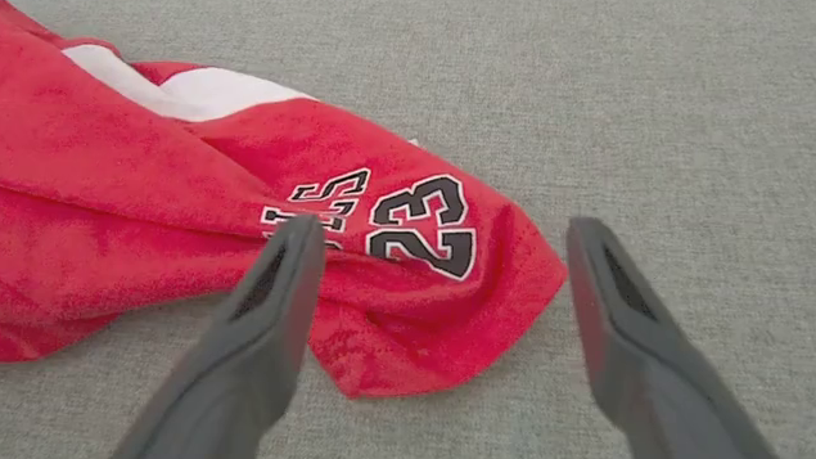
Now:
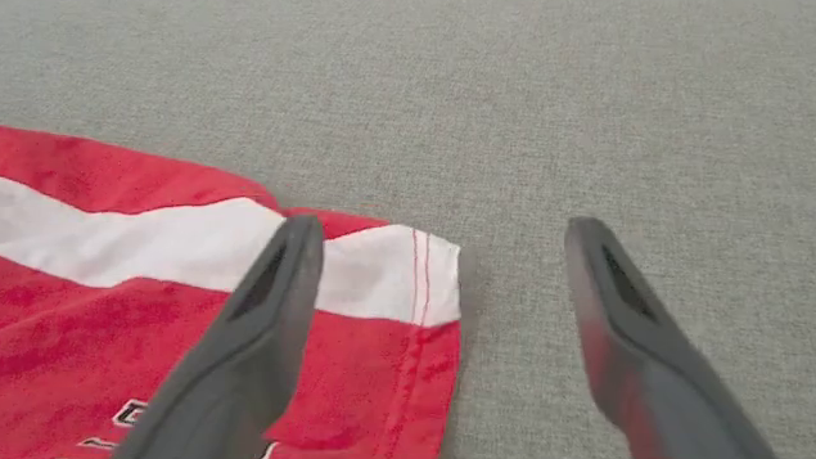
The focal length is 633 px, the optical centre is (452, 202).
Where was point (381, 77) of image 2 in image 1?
[298, 13]
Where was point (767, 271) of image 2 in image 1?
[680, 178]
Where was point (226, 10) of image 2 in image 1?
out of view
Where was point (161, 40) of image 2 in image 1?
out of view
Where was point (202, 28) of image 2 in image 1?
out of view
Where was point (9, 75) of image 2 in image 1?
out of view
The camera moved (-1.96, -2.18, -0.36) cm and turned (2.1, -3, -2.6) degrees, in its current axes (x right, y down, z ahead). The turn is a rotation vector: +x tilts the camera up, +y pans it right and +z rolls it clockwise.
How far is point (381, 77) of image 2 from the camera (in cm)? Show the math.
Match in image 1: (298, 13)
Lens distortion: small
With the camera's turn undone = (298, 13) rotated by (-2.1, 3, 2.6) degrees = (342, 34)
Parallax in y = 34 − 77 = -43 px
Pixels from centre = 34 − 202 = -168 px
Depth = (focal length × move down − pixels from centre × move ahead) / parallax = (633 × (-2.18) − (-168) × (-0.36)) / (-43) = (-1379.94 − 60.48) / (-43) = -1440.42 / (-43) = 33.5 cm
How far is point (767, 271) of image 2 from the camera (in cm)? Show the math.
Match in image 1: (680, 178)
Lens distortion: small
With the camera's turn undone = (680, 178) rotated by (-2.1, 3, 2.6) degrees = (718, 212)
Parallax in y = 212 − 271 = -59 px
Pixels from centre = 212 − 202 = 10 px
Depth = (focal length × move down − pixels from centre × move ahead) / parallax = (633 × (-2.18) − 10 × (-0.36)) / (-59) = (-1379.94 − (-3.6)) / (-59) = -1376.34 / (-59) = 23.3 cm
